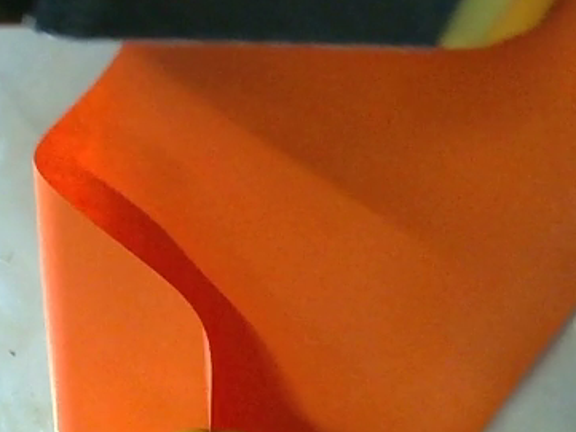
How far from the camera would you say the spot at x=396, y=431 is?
About 9.2 cm
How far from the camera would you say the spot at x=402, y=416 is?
About 9.2 cm
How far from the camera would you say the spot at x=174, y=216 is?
About 11.5 cm
